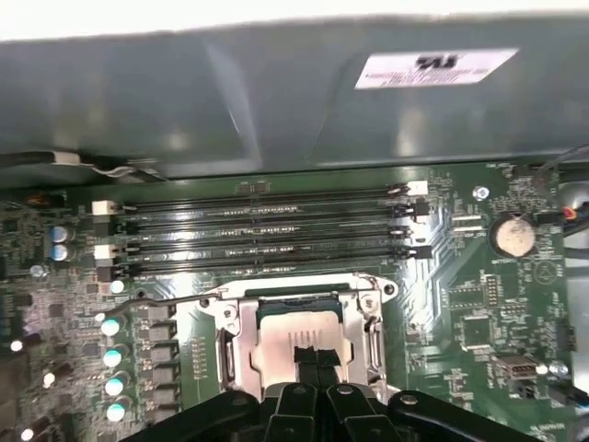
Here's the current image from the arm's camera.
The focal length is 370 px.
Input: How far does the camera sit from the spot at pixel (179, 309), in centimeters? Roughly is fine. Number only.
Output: 19
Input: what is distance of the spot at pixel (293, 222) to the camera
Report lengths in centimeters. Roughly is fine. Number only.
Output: 19
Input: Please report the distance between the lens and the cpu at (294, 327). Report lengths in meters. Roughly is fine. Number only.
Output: 0.18
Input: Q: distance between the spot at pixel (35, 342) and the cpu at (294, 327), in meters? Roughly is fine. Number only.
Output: 0.13
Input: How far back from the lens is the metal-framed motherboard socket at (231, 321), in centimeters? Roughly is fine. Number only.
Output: 18
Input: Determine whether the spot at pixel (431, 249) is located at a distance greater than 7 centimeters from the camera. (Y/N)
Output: Y
